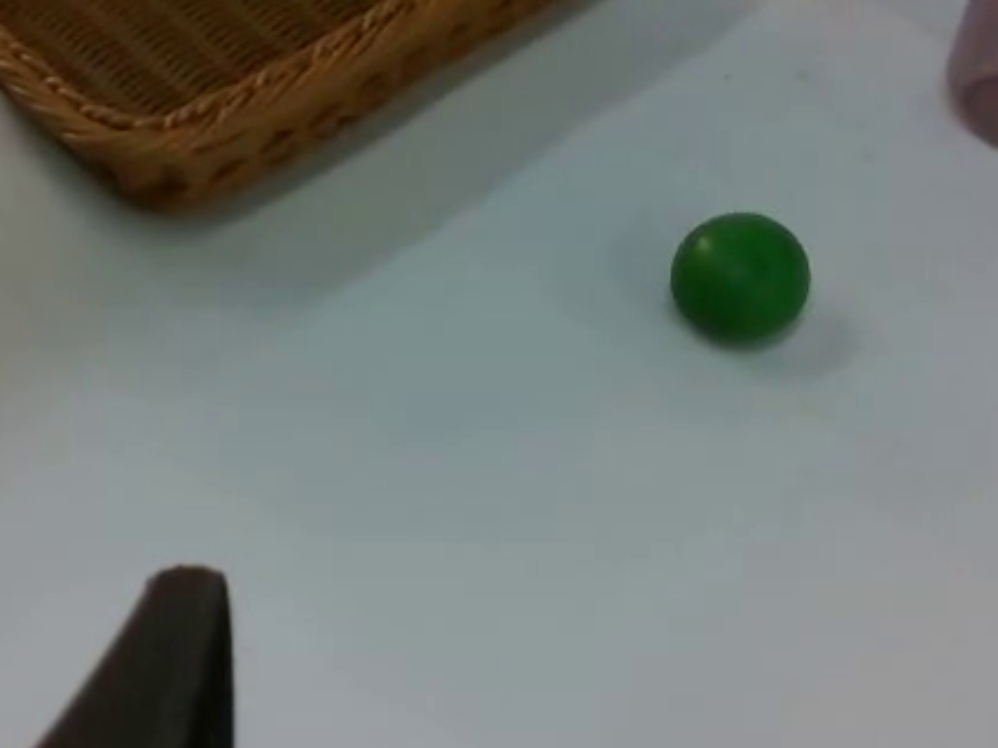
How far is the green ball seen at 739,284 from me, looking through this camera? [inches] about 18.4 inches
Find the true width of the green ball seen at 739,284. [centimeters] about 4.4 centimeters
